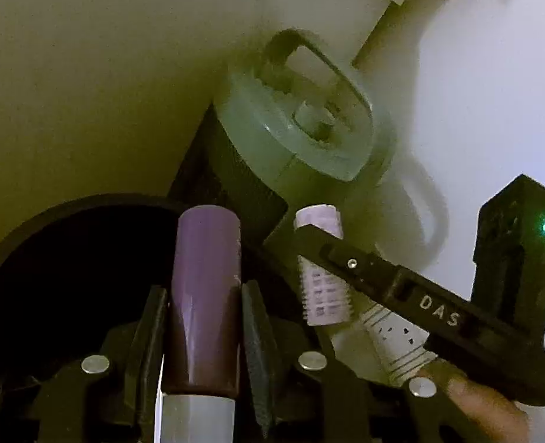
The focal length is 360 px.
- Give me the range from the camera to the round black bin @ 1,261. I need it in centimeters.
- I'd say 17.9cm.
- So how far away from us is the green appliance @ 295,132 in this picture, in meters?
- Estimated at 0.321m.
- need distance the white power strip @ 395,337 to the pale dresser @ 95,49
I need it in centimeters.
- The distance is about 52.0cm.
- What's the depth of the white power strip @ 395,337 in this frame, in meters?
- Its depth is about 0.470m.
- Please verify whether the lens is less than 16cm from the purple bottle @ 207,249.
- yep
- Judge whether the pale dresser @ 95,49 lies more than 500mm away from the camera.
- nope
